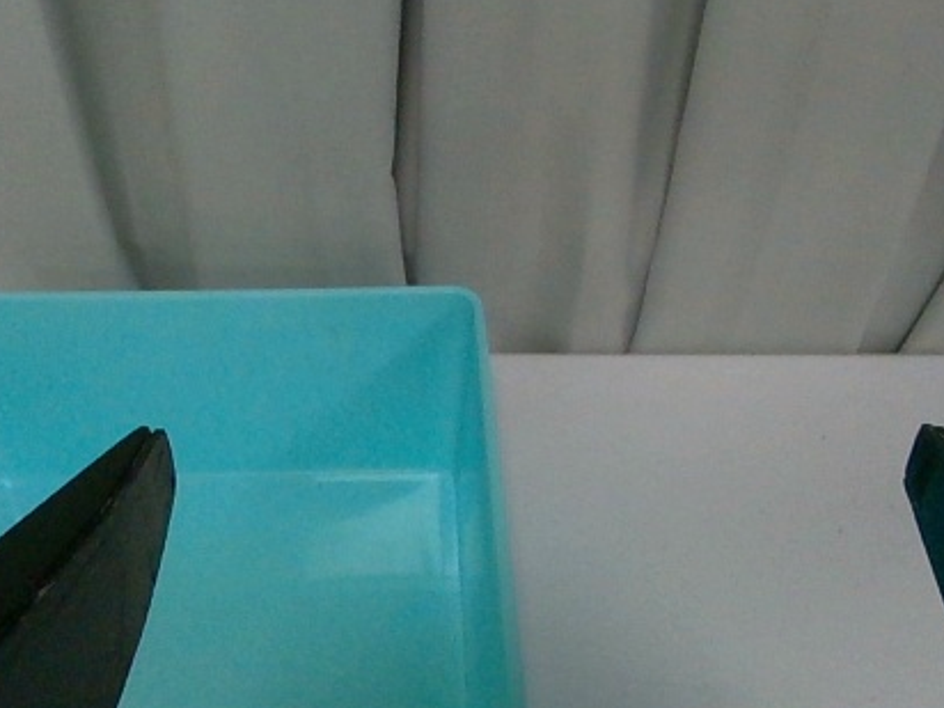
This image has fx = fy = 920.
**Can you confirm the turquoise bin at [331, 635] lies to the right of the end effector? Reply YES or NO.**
NO

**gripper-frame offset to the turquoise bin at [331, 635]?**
54 mm left, 249 mm down and 160 mm forward

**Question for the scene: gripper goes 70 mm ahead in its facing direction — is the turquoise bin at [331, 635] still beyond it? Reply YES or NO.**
YES

